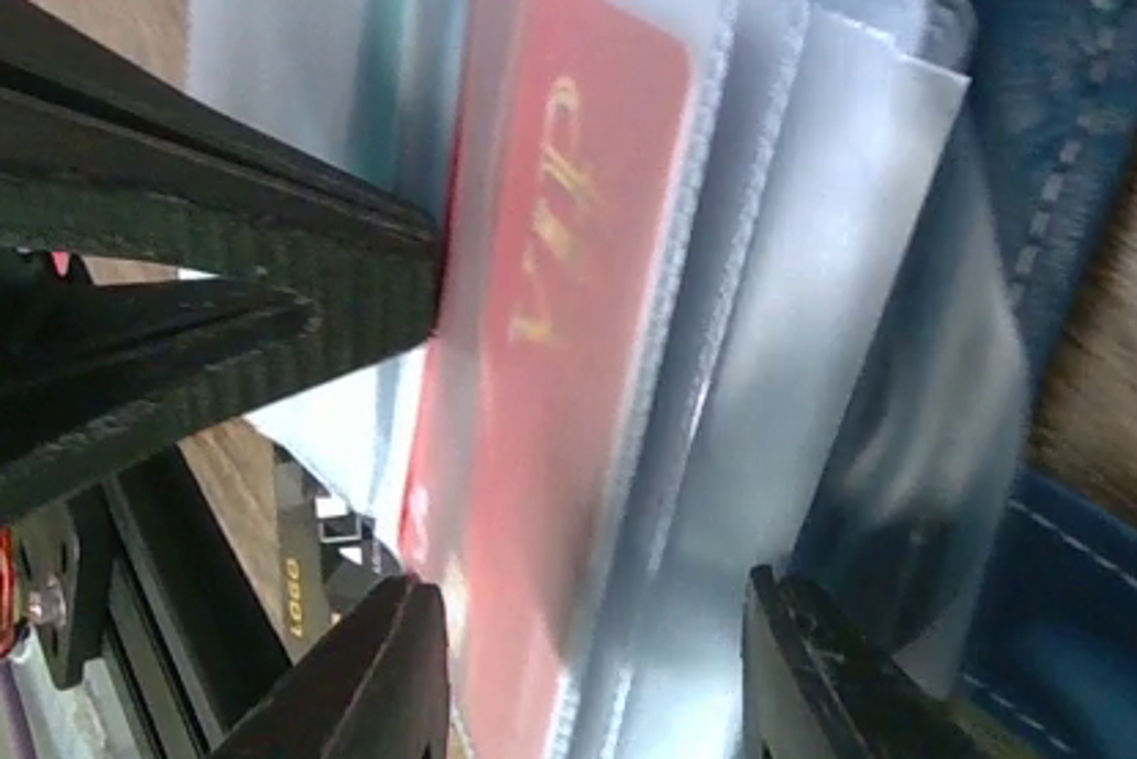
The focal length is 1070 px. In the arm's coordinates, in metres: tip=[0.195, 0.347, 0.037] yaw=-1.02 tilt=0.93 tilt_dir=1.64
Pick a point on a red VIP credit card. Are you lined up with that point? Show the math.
Red VIP credit card: pixel (535, 401)
Where the gripper would land if lowered vertically: (654, 617)
Gap right in the image ≈ -0.016 m
Gap up in the image ≈ 0.018 m
Image right, in the arm's axes = (cos(yaw), sin(yaw)) = (cos(-1.02), sin(-1.02)) = (0.523, -0.852)
Image up, in the arm's axes = (-sin(yaw), cos(yaw)) = (0.852, 0.523)
Move = gap right × image right + gap up × image up = -0.016 × (0.523, -0.852) + 0.018 × (0.852, 0.523) = (0.007, 0.023) m
New position = tip + move = (0.195, 0.347) + (0.007, 0.023) = (0.202, 0.370) m
Length of the move = √(0.007² + 0.023²) = 0.024 m
Lined up (within 0.02 m)? 0.024 ≥ 0.02, so no
